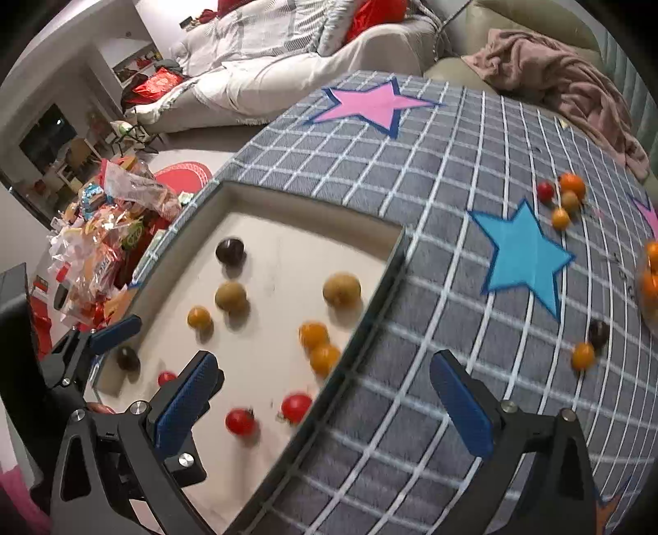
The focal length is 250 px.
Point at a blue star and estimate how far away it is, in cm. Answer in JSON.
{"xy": [526, 259], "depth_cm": 17.3}
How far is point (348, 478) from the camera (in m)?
0.134
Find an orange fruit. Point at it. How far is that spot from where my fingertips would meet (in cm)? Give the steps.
Where the fingertips would meet: at (325, 351), depth ≈ 12.9 cm
Orange fruit: at (313, 333), depth ≈ 17.1 cm
Ahead = object depth - fingertip depth = 17.1 - 12.9 = 4.2 cm
Right of the fingertips ≈ -0.7 cm
Down from the fingertips ≈ -0.1 cm
Straight-line distance = √(ahead² + right² + down²) = √(4.2² + (-0.7)² + (-0.1)²) = 4.3 cm
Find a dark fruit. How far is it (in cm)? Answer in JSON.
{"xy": [229, 251], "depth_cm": 21.6}
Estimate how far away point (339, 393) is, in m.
0.163
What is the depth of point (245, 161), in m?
0.316
